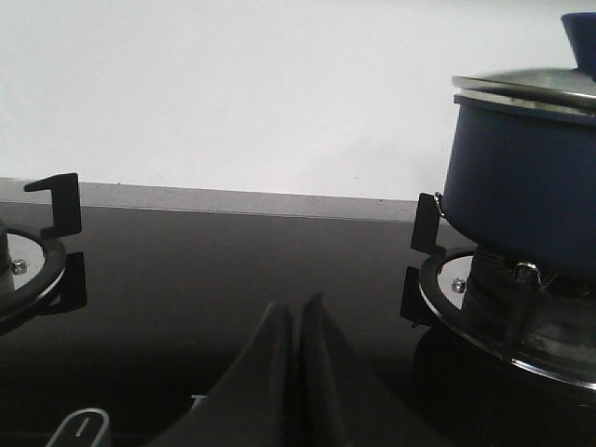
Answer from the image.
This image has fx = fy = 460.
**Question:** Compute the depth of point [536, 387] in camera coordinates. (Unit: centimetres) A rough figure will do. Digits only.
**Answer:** 26

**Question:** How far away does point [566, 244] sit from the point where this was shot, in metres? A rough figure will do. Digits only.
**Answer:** 0.24

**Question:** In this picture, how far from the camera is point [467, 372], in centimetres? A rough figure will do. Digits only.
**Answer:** 27

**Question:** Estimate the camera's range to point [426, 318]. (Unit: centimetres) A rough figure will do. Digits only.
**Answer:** 32

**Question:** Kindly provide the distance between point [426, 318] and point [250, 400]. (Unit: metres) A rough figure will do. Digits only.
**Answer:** 0.28

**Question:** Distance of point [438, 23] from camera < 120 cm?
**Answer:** Yep

